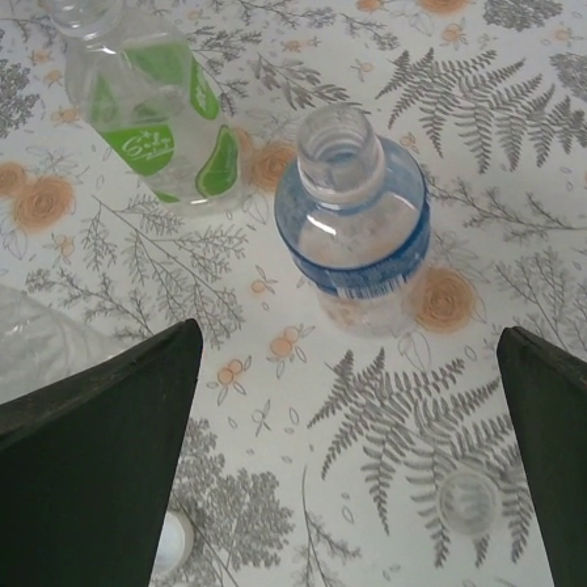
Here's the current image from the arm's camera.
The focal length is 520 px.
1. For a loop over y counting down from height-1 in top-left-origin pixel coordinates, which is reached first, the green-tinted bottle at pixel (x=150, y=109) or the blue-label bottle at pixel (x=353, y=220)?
The blue-label bottle.
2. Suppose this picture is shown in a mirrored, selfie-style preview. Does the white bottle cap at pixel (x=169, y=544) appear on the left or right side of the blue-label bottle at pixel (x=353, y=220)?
Right.
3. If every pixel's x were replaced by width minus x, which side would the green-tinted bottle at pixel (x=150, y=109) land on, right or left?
Right.
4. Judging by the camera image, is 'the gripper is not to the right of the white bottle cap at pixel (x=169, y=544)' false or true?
False.
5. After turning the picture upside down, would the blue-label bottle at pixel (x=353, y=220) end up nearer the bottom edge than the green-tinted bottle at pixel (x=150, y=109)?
No.
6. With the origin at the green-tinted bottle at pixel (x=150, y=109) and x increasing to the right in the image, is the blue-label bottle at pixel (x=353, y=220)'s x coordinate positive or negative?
Positive.
